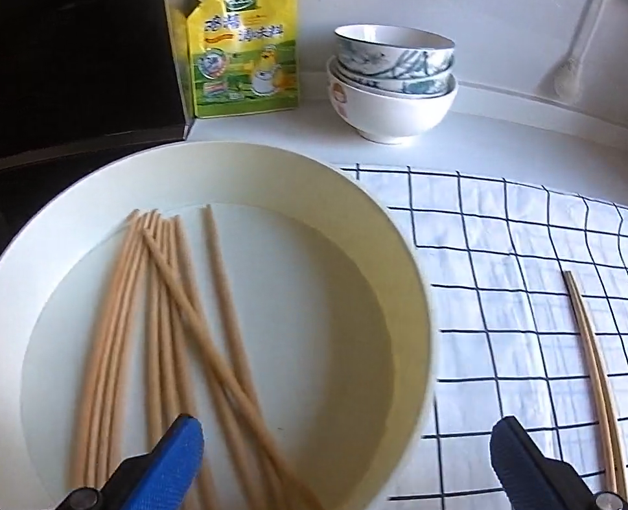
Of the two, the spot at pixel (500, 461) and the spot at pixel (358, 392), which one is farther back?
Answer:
The spot at pixel (358, 392)
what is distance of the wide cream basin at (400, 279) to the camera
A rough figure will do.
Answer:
226mm
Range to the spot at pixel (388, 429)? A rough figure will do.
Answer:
200mm
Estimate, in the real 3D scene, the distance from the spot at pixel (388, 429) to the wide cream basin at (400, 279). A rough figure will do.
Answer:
86mm
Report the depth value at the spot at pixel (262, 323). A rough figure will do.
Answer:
250mm
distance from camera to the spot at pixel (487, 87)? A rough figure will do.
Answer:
454mm
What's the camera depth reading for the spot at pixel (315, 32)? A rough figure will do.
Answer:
413mm
